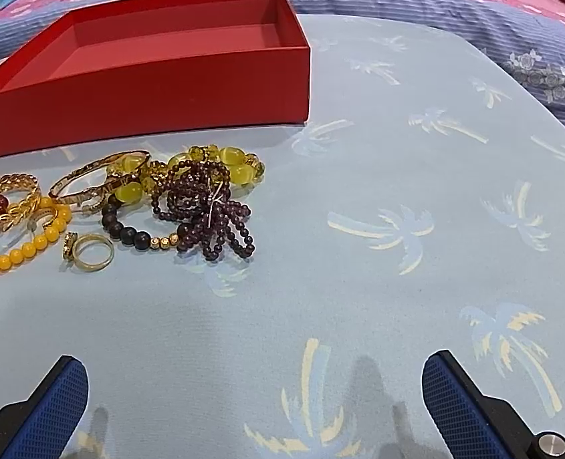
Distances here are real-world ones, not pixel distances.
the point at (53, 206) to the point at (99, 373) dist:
10.5 centimetres
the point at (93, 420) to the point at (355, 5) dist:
53.0 centimetres
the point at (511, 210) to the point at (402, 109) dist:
11.1 centimetres
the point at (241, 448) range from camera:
11.9 centimetres
